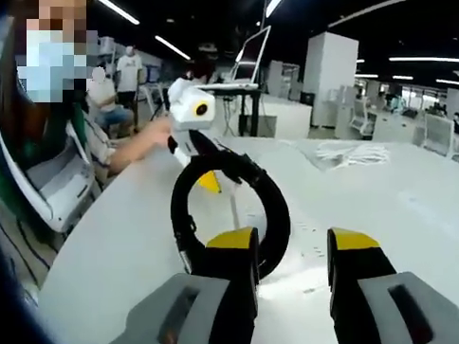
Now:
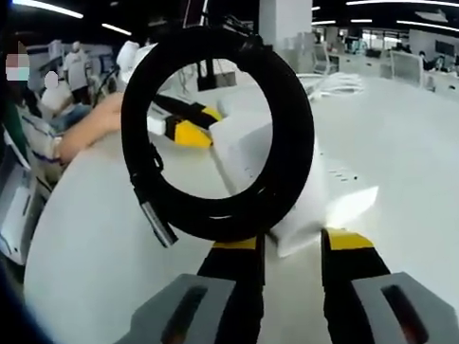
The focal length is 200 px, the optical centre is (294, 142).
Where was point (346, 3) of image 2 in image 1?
[389, 58]
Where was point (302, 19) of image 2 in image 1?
[347, 71]
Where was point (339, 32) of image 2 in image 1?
[381, 88]
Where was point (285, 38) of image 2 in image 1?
[329, 89]
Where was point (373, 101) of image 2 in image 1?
[393, 172]
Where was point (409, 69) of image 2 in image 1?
[440, 133]
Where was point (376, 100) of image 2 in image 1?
[396, 171]
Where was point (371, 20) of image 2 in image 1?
[411, 77]
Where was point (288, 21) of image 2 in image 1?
[333, 72]
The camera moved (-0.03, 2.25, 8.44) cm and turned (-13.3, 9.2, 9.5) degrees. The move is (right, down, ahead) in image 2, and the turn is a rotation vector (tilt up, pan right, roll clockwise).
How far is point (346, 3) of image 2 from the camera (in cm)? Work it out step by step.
Same point in image 1: (389, 58)
Lens distortion: too large to triangulate
Estimated depth ≈ 419.9 cm
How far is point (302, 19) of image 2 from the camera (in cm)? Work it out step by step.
Same point in image 1: (347, 71)
Lens distortion: too large to triangulate
Estimated depth ≈ 404.9 cm
